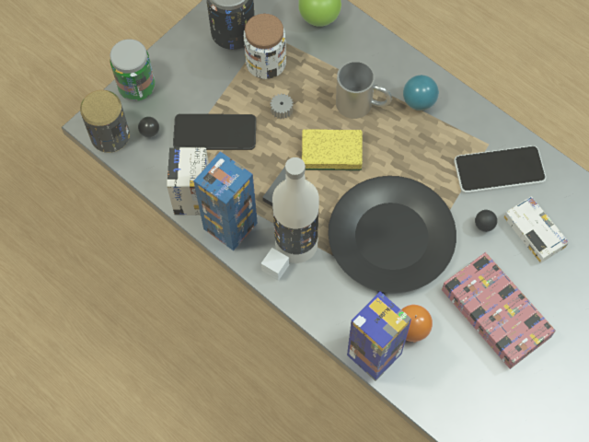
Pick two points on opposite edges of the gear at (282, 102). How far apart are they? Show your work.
Actual span ≈ 4.5 cm
Opposite edges: (282, 94), (282, 117)
Span in pixels = 117 − 94 = 23 px
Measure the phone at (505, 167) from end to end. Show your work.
Actual span ≈ 15.7 cm
Opposite edges: (458, 174), (542, 163)
Span in pixels = √((542 − 458)² + (174 − 163)²) = 85 px
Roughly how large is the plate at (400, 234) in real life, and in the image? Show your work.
Actual span ≈ 22.6 cm
Opposite edges: (329, 234), (456, 234)
Span in pixels = 456 − 329 = 127 px
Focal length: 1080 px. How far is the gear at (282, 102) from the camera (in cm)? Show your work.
Distance from the camera = focal length × actual span / span in pixels = 1080 × 4.5 / 23 = 211.3 cm
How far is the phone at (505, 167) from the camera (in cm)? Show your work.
Distance from the camera = focal length × actual span / span in pixels = 1080 × 15.7 / 85 = 199.5 cm
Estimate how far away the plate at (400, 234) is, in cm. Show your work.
Distance from the camera = focal length × actual span / span in pixels = 1080 × 22.6 / 127 = 192.2 cm
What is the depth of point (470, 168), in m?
1.975
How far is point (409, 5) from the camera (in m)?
2.889
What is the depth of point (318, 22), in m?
2.076
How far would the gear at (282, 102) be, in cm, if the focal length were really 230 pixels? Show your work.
Distance from the camera = focal length × actual span / span in pixels = 230 × 4.5 / 23 = 45.0 cm
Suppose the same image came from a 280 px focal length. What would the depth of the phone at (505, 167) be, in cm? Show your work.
Distance from the camera = focal length × actual span / span in pixels = 280 × 15.7 / 85 = 51.7 cm
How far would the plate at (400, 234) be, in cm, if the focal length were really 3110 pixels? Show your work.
Distance from the camera = focal length × actual span / span in pixels = 3110 × 22.6 / 127 = 553.4 cm
